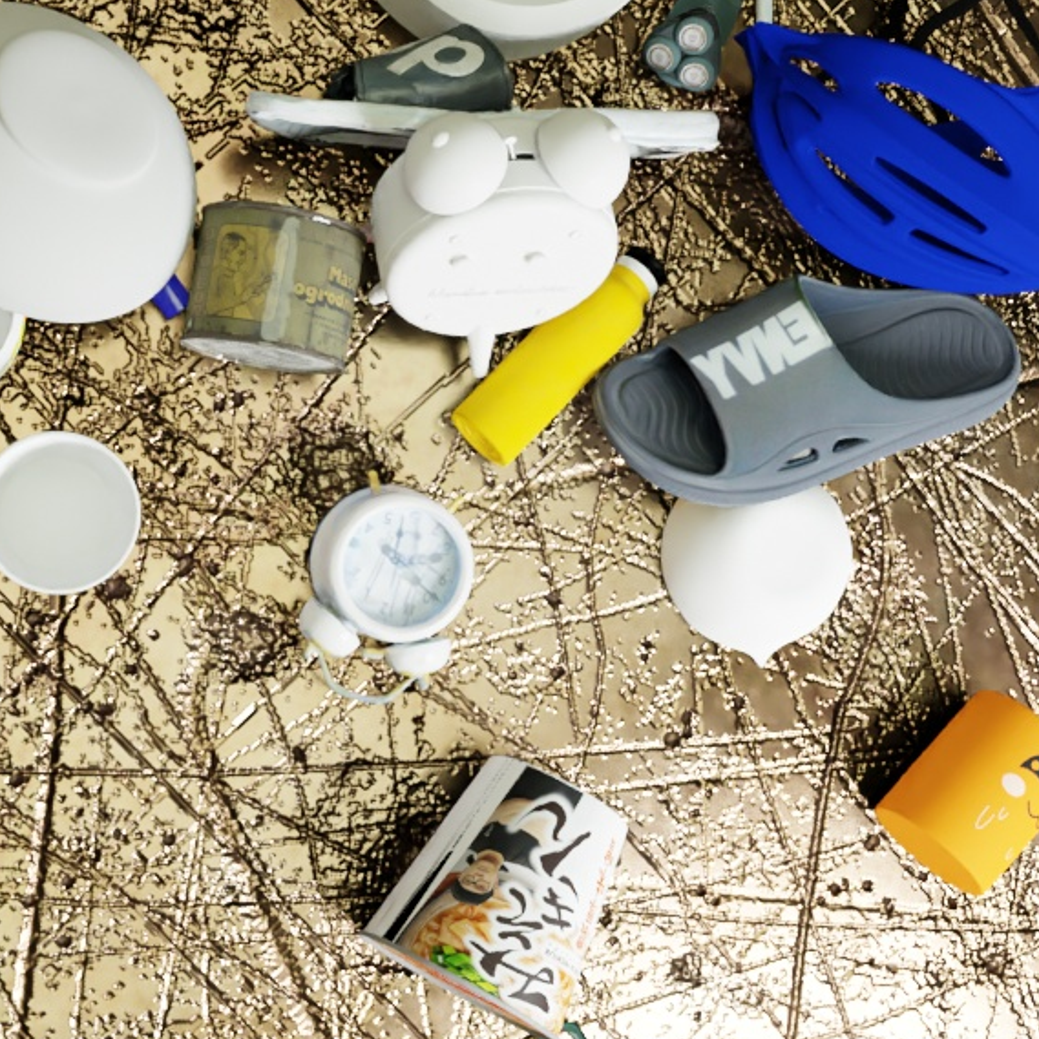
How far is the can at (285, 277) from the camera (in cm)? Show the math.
Edge pixels: (193, 262), (360, 292)
True size across the line of sight ≈ 9.0 cm
Size in pixels = sqrt((360 - 193)^2 + (292 - 262)^2) = 170 px
Focal length ≈ 1680 px
Distance from the camera = focal length * true size / size in pixels = 1680 * 9.0 / 170 = 88.9 cm
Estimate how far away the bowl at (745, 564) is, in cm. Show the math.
Edge pixels: (660, 567), (854, 567)
True size across the line of sight ≈ 11.3 cm
Size in pixels = 854 - 660 = 194 px
Distance from the camera = focal length * true size / size in pixels = 1680 * 11.3 / 194 = 97.9 cm
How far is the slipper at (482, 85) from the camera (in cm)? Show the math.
Edge pixels: (244, 105), (718, 120)
True size across the line of sight ≈ 25.6 cm
Size in pixels = sqrt((718 - 244)^2 + (120 - 105)^2) = 474 px
Distance from the camera = focal length * true size / size in pixels = 1680 * 25.6 / 474 = 90.7 cm
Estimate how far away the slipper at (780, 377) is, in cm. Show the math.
Edge pixels: (618, 453), (991, 309)
True size across the line of sight ≈ 22.5 cm
Size in pixels = sqrt((991 - 618)^2 + (453 - 309)^2) = 400 px
Distance from the camera = focal length * true size / size in pixels = 1680 * 22.5 / 400 = 94.5 cm
